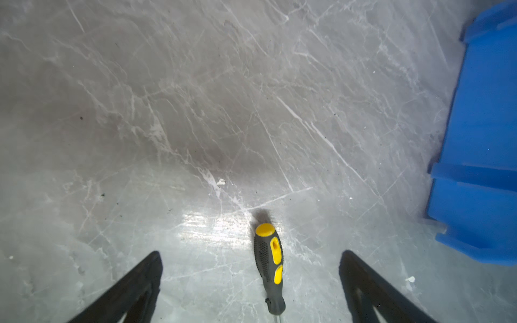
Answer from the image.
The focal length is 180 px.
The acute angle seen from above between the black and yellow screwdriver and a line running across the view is 84 deg.
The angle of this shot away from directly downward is 12 deg.
